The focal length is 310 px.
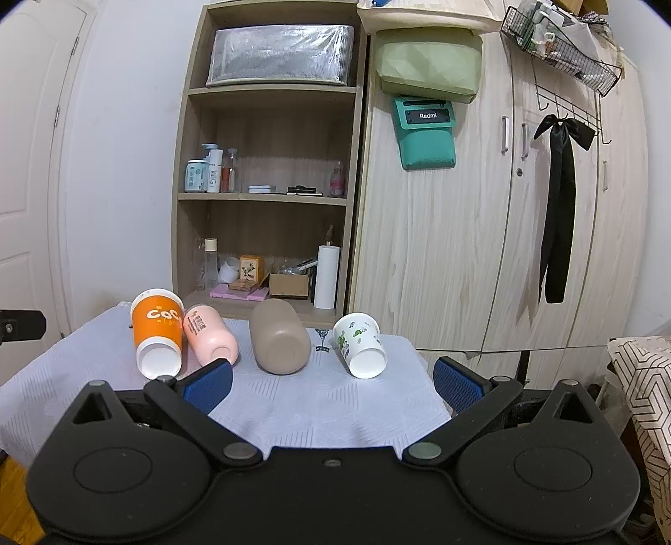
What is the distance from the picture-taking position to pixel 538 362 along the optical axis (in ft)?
2.745

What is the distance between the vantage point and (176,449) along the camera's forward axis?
0.173 feet

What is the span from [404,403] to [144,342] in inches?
12.86

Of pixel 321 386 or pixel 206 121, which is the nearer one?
pixel 321 386

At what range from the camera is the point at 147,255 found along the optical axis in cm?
115.1

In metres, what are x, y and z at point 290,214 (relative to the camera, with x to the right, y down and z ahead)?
(-0.137, -0.255, 1.036)

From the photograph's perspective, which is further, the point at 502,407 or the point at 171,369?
the point at 171,369

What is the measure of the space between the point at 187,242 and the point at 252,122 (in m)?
0.468

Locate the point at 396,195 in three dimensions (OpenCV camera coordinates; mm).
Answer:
(152, -219, 696)

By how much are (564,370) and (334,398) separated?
3.196 feet

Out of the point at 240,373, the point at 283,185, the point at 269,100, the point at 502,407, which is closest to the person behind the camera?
the point at 502,407

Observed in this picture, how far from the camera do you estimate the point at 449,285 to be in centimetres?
75.4

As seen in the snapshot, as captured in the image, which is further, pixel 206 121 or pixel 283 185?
pixel 283 185

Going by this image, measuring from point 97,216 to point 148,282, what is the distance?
414mm

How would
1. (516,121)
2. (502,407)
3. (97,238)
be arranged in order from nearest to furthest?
(502,407) → (516,121) → (97,238)

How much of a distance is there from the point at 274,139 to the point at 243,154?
0.383 feet

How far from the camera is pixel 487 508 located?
0.037 m

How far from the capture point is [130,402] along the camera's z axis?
0.242 ft

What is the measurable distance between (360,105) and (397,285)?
469 mm

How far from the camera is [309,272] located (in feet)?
3.225

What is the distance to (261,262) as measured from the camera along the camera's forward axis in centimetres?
102.2

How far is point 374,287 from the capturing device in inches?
29.79

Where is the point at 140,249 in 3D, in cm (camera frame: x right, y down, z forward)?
(-80.6, -17.1, 114.4)
